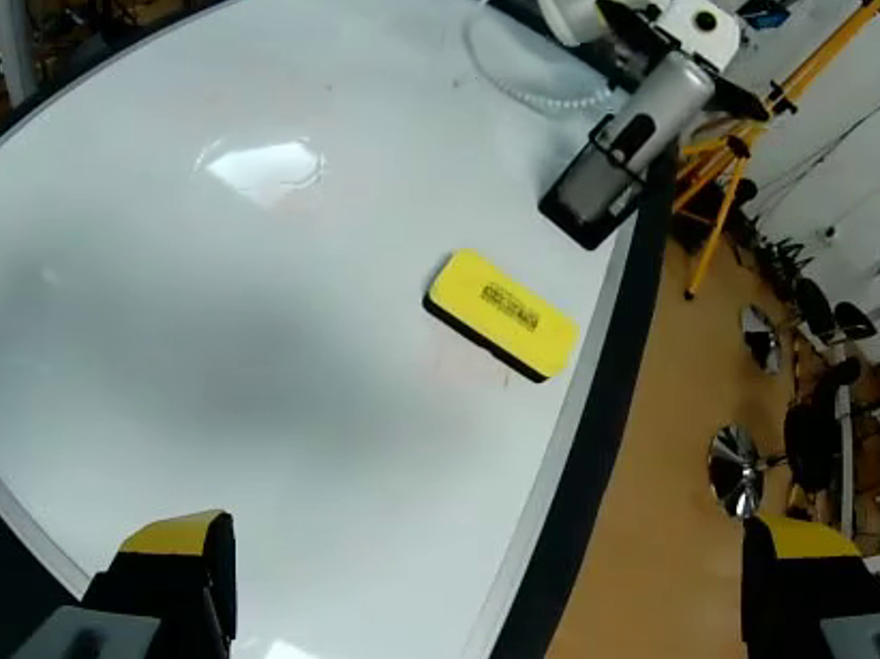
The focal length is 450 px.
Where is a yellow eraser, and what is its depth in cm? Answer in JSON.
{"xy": [489, 307], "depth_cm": 31.6}
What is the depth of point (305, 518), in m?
0.224
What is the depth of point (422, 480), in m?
0.265
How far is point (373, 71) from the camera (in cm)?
42.4
